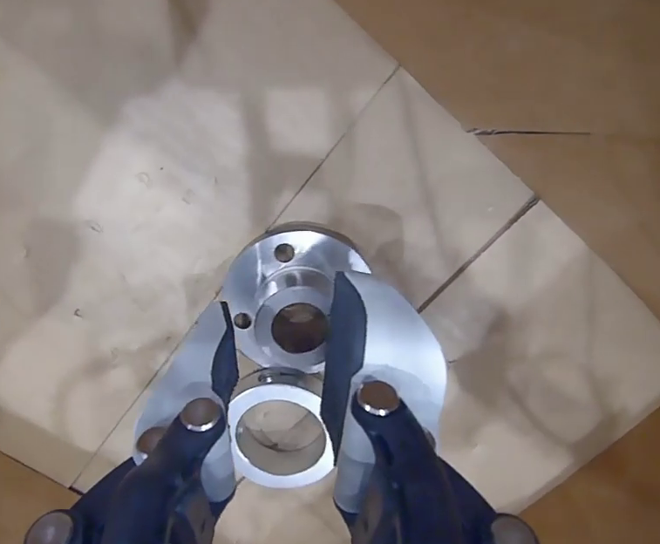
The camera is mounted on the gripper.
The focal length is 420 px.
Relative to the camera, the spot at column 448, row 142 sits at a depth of 0.14 metres.
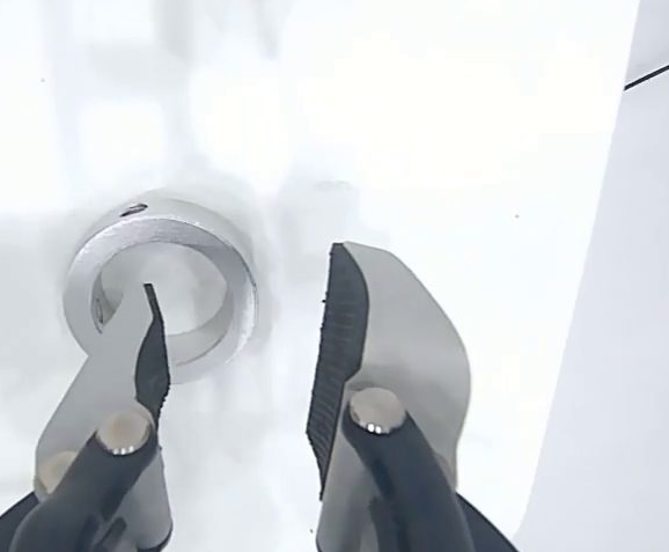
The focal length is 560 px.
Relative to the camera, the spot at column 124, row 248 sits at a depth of 0.14 metres.
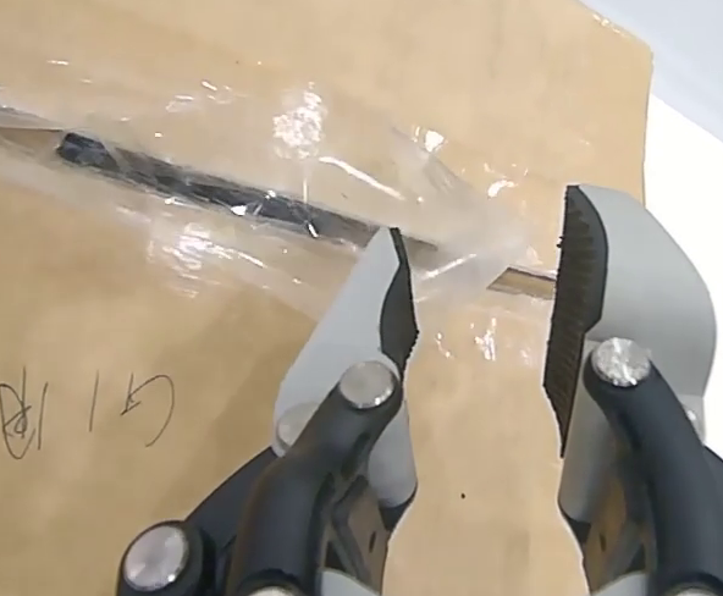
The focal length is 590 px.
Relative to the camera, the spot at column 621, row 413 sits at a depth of 0.08 metres.
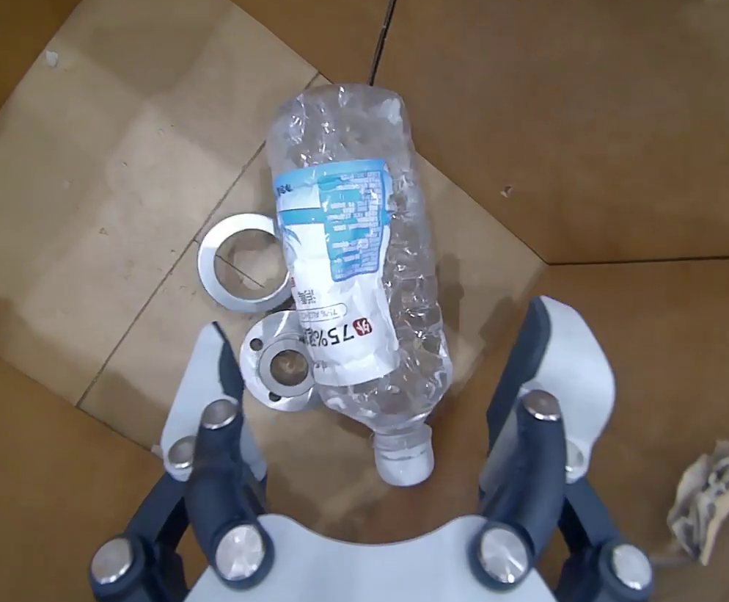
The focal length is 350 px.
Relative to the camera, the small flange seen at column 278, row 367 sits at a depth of 0.20 metres.
